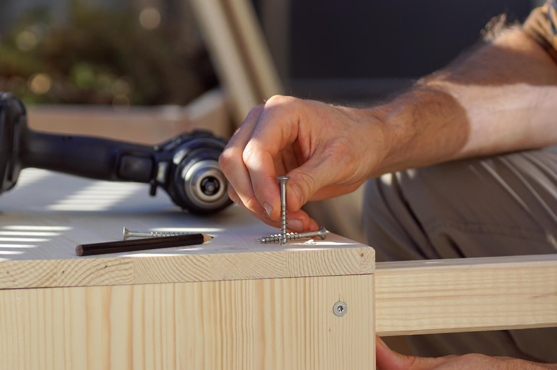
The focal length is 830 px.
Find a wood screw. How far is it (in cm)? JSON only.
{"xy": [283, 208], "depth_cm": 59.1}
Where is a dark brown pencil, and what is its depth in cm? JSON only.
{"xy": [141, 244], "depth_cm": 58.3}
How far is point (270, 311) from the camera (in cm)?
57.1
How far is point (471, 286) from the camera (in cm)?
59.7
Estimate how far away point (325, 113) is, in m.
0.650
